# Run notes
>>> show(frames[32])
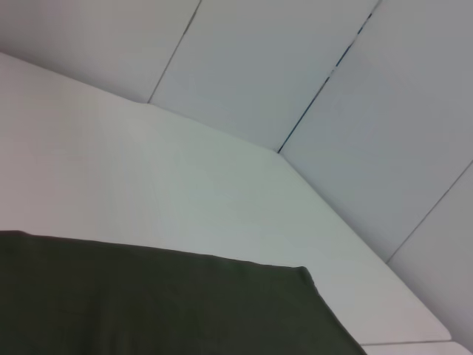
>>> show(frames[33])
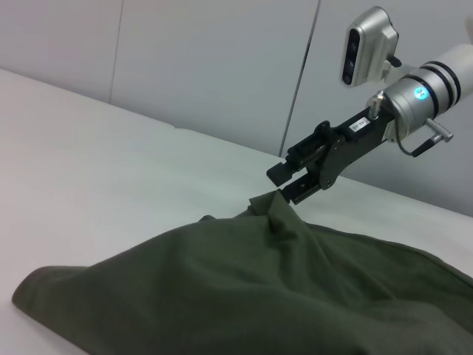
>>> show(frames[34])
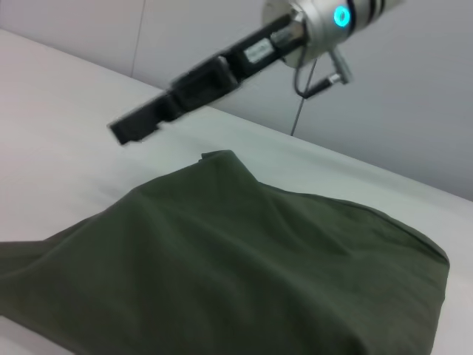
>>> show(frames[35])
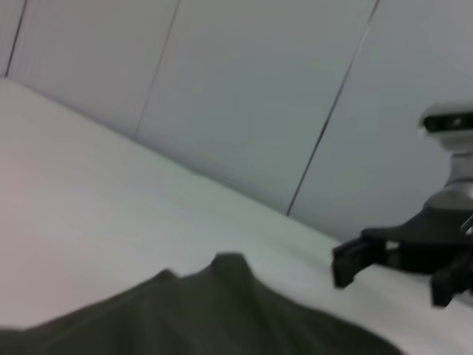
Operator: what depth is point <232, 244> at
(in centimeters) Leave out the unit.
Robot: 59.2
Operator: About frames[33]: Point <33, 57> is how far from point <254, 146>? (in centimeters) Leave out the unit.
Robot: 54.6
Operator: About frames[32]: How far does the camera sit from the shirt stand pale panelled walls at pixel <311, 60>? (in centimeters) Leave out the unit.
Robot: 103.7
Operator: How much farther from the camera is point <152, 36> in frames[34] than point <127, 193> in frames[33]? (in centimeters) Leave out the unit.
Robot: 48.4
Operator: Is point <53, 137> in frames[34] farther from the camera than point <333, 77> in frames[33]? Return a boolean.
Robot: False
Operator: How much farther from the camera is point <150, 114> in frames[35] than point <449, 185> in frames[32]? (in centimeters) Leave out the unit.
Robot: 15.1
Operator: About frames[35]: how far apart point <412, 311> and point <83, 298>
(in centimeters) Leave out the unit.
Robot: 46.0
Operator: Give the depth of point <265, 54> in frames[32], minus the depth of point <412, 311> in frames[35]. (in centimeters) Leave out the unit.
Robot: 34.6
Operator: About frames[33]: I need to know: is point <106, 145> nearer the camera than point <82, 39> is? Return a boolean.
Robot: True
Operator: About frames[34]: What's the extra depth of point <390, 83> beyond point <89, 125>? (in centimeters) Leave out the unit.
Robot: 22.9
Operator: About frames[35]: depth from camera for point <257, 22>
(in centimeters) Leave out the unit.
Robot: 89.8
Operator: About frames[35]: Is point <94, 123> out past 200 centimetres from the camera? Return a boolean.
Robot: False
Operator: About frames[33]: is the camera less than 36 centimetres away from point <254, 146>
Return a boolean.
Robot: False
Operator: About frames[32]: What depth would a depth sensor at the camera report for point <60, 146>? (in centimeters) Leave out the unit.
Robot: 57.1
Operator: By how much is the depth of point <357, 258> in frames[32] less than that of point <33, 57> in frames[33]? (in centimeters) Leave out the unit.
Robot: 19.3
